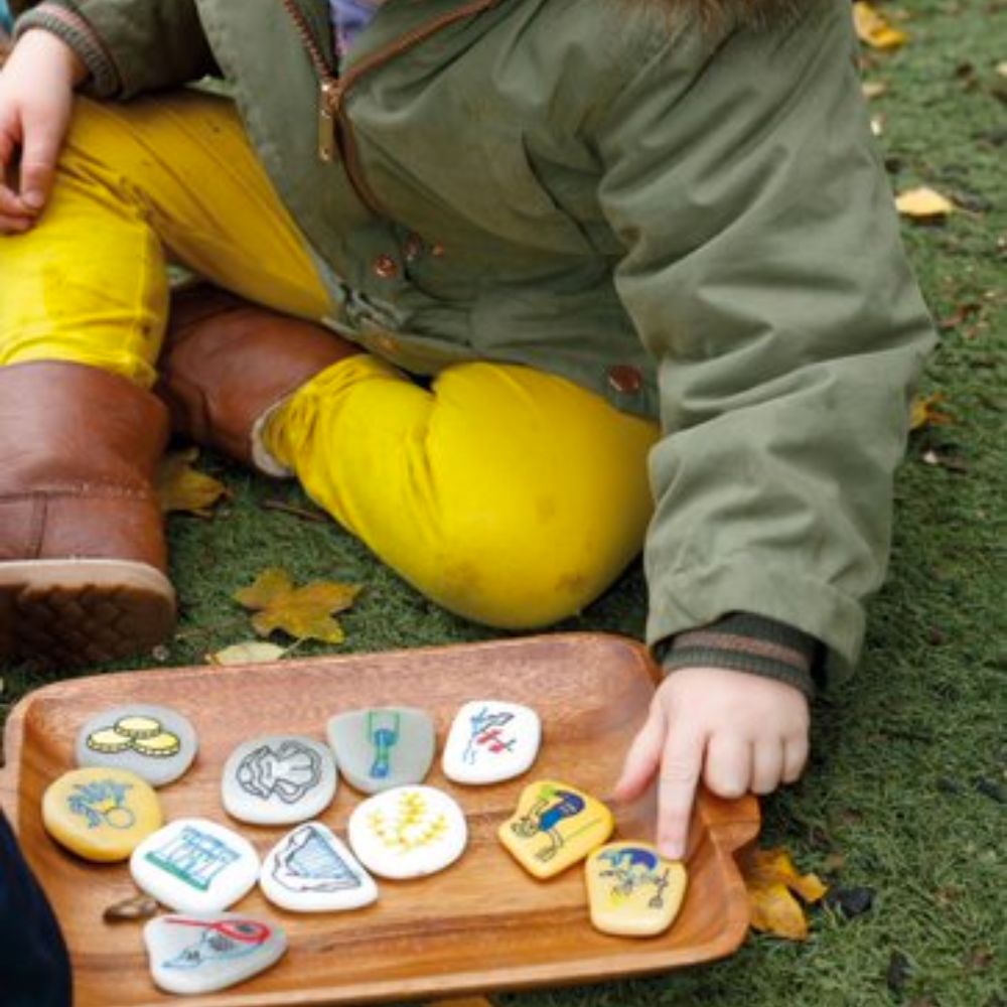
**how far apart the ribbed knit cuff at (746, 649) and the yellow stone with blue coral drawing at (101, 813)
Measure in centimeters.**
26.6 cm

**how far apart the gray stone with yellow shells at (139, 742) and the white stone with green boat drawing at (195, 866)
Measure in centimeters.**
7.7 cm

**how far apart the painted story stone at (209, 951) and the brown leather boot at (237, 369)
Measure in centimeters.**
43.2 cm

**how far apart the spot at (693, 590) and the spot at (987, 239)
Measure in centimeters.**
55.4 cm

**how far apart the spot at (418, 553) and the spot at (67, 39)
Measure in centimeters.**
33.2 cm

**From where this photo was taken, how far away is the brown leather boot at (237, 369) (centimeters)?**
144.6 cm

**Could you estimate how far the painted story stone at (209, 951) is from the camera (centimeters)?**
108.4 cm

**Depth to the ribbed knit cuff at (746, 649), please. Measure in centimeters.**
115.4 cm

